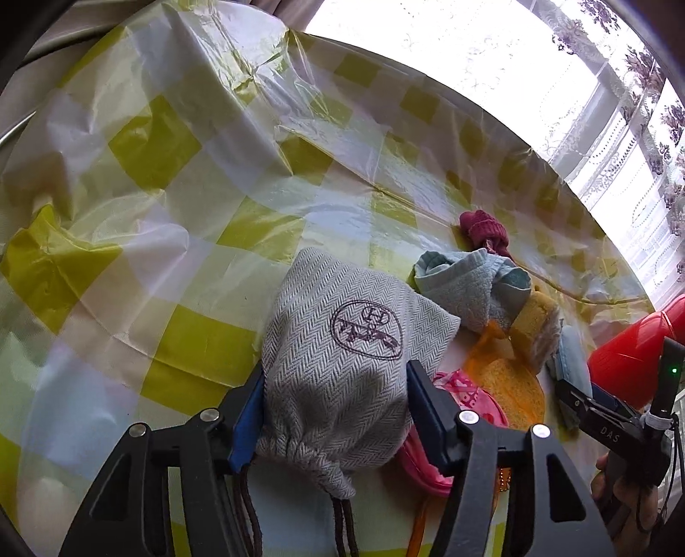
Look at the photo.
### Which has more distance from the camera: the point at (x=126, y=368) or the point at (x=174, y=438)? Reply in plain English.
Looks like the point at (x=126, y=368).

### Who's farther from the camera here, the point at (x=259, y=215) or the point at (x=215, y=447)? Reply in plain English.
The point at (x=259, y=215) is deeper.

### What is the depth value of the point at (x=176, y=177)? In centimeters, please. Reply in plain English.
Roughly 14.0 centimeters from the viewpoint.

